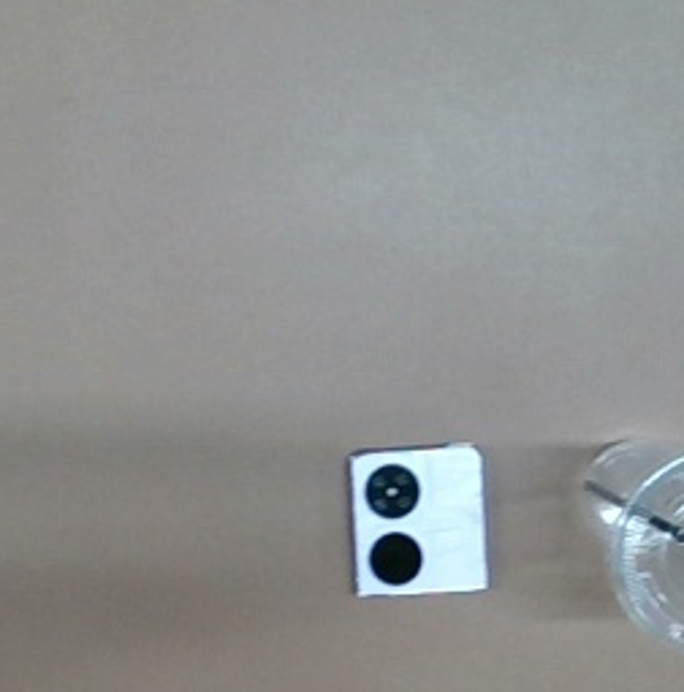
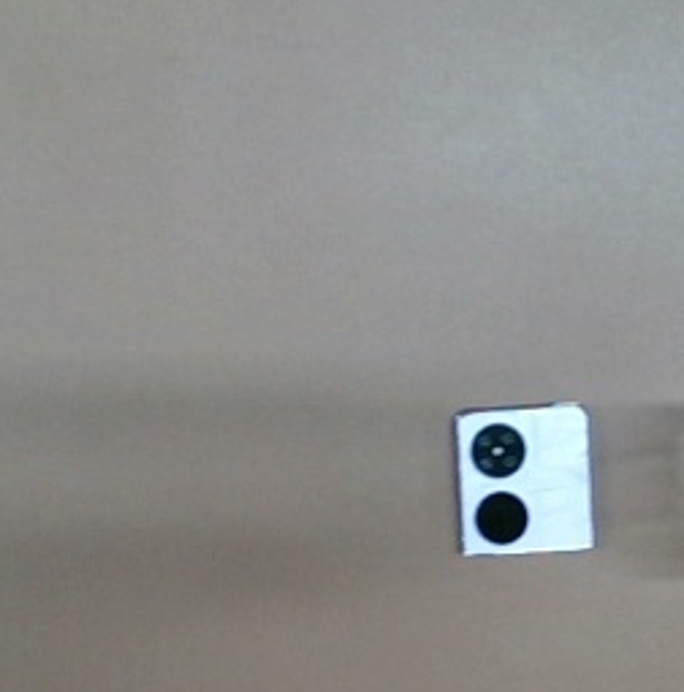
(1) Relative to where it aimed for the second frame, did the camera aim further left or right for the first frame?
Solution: right
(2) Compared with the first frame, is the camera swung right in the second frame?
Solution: no
